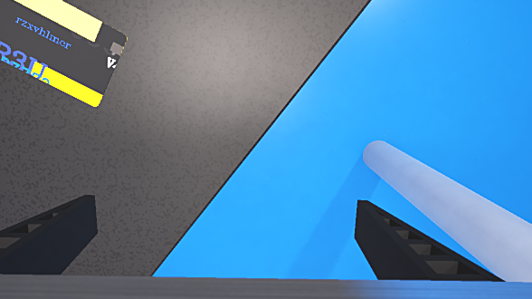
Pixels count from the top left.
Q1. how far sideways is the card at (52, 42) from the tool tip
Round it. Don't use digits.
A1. Twelve centimetres left

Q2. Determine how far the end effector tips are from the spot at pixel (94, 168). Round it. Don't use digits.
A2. Fifteen centimetres

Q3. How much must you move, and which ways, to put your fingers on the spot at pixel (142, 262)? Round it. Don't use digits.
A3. Eight centimetres left, eight centimetres down, eleven centimetres forward

